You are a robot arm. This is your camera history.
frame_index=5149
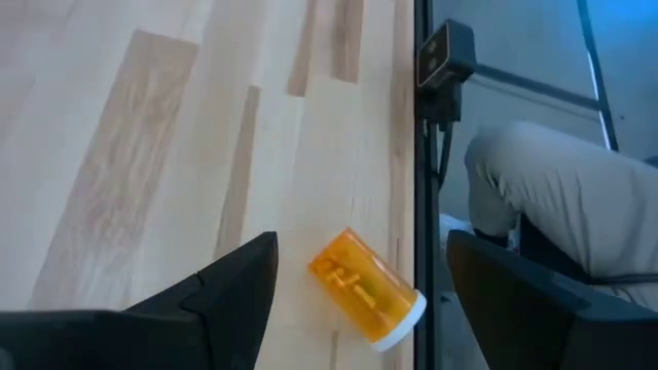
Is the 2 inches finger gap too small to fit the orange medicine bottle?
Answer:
no
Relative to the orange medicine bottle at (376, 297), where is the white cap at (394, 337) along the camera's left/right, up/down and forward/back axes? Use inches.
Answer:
0.4 inches right, 0.8 inches down and 0.3 inches back
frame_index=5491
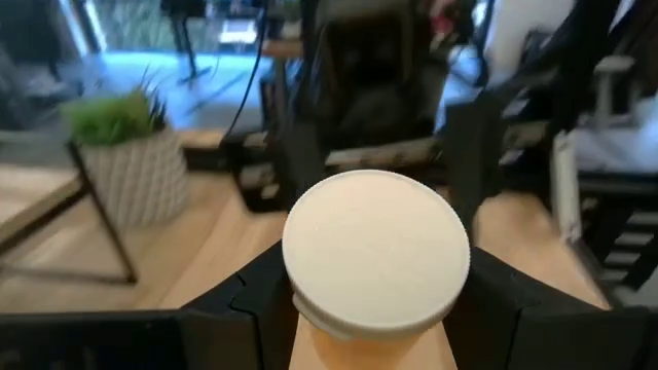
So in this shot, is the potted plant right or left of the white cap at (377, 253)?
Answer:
left
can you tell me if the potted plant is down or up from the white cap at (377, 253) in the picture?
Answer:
up
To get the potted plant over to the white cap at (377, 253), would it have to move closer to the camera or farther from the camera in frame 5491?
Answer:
closer
